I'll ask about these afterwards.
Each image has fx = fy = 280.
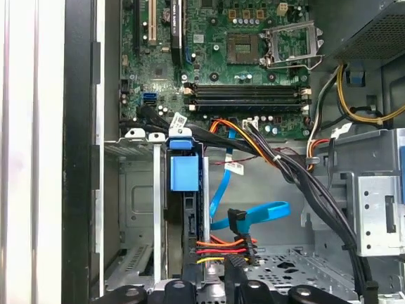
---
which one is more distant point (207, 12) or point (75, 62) Point (207, 12) is the more distant one.
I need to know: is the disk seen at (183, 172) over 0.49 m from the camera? nope
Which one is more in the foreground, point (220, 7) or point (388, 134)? The closer one is point (388, 134).
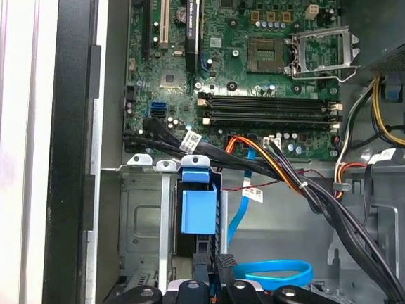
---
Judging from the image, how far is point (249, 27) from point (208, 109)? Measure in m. Approximately 0.109 m.
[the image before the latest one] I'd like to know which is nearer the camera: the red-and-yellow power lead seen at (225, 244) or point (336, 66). The red-and-yellow power lead seen at (225, 244), it seems.
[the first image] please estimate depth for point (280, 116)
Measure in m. It's roughly 0.357 m from the lens.
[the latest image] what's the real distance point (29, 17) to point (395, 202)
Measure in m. Looks like 0.440 m.
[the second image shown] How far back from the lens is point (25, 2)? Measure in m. Looks like 0.338 m.
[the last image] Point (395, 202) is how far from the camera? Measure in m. Somewhere near 0.233 m.
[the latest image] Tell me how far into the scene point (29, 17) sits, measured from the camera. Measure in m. Estimated at 0.337 m.
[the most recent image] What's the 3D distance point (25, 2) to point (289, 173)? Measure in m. Close to 0.371 m.
